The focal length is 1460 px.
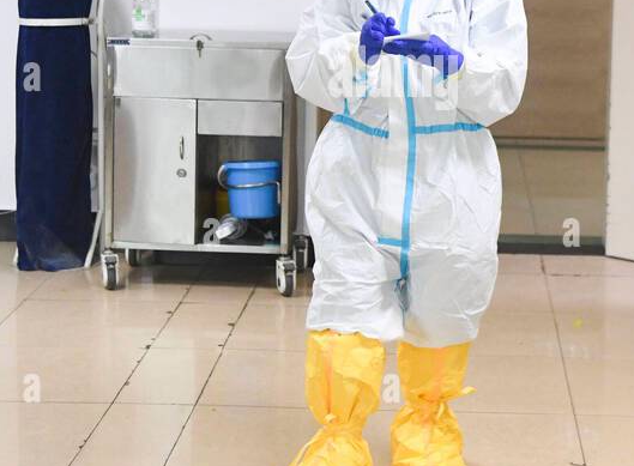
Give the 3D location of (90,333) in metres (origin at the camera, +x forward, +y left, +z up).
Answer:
(4.76, 0.73, -0.32)

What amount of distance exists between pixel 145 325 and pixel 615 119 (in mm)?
1984

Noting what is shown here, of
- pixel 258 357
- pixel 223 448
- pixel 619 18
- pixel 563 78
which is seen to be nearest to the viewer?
pixel 223 448

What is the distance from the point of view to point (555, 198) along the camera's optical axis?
6830 millimetres

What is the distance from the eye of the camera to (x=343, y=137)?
3.40 m

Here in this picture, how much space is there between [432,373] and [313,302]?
38 centimetres

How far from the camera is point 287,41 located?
212 inches

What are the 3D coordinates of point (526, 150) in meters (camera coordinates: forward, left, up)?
(7.88, -1.14, 0.45)

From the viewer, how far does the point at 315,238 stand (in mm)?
3441

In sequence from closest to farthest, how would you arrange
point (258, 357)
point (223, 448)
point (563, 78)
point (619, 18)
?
1. point (223, 448)
2. point (258, 357)
3. point (619, 18)
4. point (563, 78)

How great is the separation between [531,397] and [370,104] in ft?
3.98

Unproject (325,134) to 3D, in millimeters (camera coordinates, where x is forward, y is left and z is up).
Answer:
(3457, -20, 234)

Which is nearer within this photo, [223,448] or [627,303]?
[223,448]

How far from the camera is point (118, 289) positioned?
17.4 feet

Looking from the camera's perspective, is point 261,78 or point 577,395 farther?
point 261,78

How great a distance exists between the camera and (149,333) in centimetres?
478

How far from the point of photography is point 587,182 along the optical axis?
7158mm

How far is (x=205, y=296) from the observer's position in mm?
5262

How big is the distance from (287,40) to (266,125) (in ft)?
1.25

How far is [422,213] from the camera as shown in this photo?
3.34 meters

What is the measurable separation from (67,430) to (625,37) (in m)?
2.73

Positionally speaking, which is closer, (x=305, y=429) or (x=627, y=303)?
(x=305, y=429)

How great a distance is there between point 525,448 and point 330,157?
971mm
